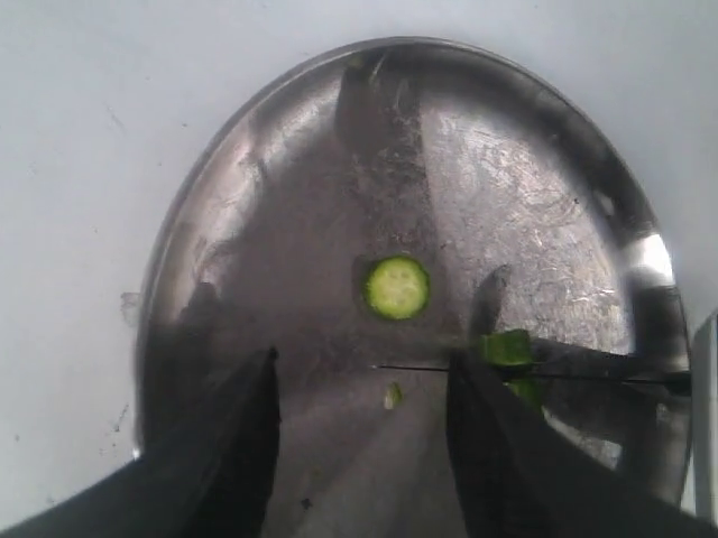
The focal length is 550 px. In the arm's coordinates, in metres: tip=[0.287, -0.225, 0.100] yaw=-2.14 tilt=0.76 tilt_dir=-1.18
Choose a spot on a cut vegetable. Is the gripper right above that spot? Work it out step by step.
Cut vegetable: at (397, 283)
Spot straight below the gripper: (257, 386)
Offset right in the image ~ 0.044 m
Offset up in the image ~ 0.035 m
Image right, in the arm's axes = (cos(yaw), sin(yaw)) = (cos(-2.14), sin(-2.14)) = (-0.539, -0.842)
Image up, in the arm's axes = (-sin(yaw), cos(yaw)) = (0.842, -0.539)
Move = offset right * image right + offset up * image up = 0.044 * (-0.539, -0.842) + 0.035 * (0.842, -0.539) = (0.006, -0.056) m
New position = tip + move = (0.287, -0.225) + (0.006, -0.056) = (0.293, -0.281) m
Length of the move = sqrt(0.006**2 + (-0.056)**2) = 0.056 m
Lined up (within 0.02 m)? 0.056 >= 0.02, so no
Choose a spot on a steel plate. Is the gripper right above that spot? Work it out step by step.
Steel plate: at (424, 148)
Spot straight below the gripper: (257, 386)
Offset right in the image ~ 0.067 m
Offset up in the image ~ 0.096 m
Image right, in the arm's axes = (cos(yaw), sin(yaw)) = (cos(-2.14), sin(-2.14)) = (-0.539, -0.842)
Image up, in the arm's axes = (-sin(yaw), cos(yaw)) = (0.842, -0.539)
Move = offset right * image right + offset up * image up = 0.067 * (-0.539, -0.842) + 0.096 * (0.842, -0.539) = (0.045, -0.108) m
New position = tip + move = (0.287, -0.225) + (0.045, -0.108) = (0.332, -0.333) m
Length of the move = sqrt(0.045**2 + (-0.108)**2) = 0.117 m
Lined up (within 0.02 m)? 0.117 >= 0.02, so no
